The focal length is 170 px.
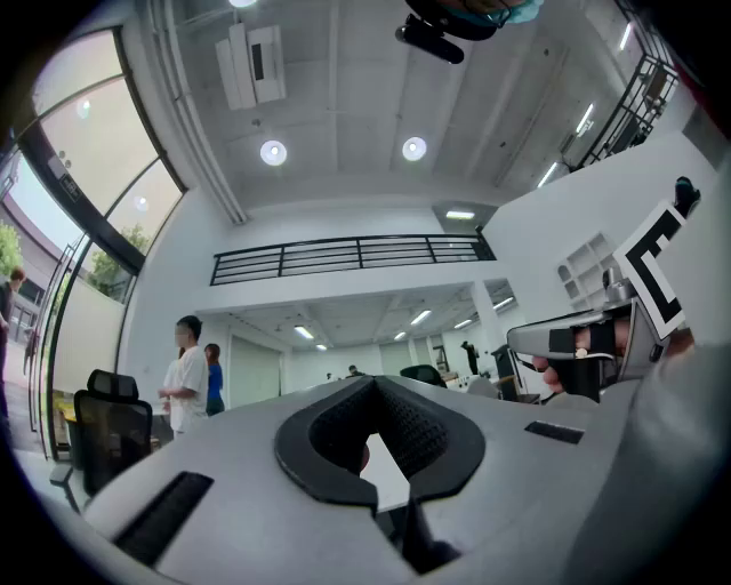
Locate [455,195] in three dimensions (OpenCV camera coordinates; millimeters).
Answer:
(2333, -2614, 4114)

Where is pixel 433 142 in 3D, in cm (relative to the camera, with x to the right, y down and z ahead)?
(166.0, -391.1, 354.5)

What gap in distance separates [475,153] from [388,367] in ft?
26.333

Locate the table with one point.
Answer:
[386, 479]

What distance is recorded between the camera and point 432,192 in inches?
158.65

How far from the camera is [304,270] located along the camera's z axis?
298.4cm

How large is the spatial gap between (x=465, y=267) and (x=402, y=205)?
2.216 metres

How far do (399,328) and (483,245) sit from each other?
3.796 meters

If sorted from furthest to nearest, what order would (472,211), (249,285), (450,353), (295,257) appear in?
(450,353) > (472,211) > (295,257) > (249,285)

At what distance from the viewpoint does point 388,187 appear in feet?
12.853

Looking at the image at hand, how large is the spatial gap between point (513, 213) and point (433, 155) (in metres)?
2.765

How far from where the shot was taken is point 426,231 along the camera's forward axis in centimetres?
370.0

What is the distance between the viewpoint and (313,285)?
2.605 metres

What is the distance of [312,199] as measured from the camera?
3546 millimetres

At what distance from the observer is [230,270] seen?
278.8 cm

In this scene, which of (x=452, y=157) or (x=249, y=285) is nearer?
(x=249, y=285)

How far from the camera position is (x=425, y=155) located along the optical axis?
153.67 inches

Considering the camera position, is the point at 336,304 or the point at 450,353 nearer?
the point at 336,304
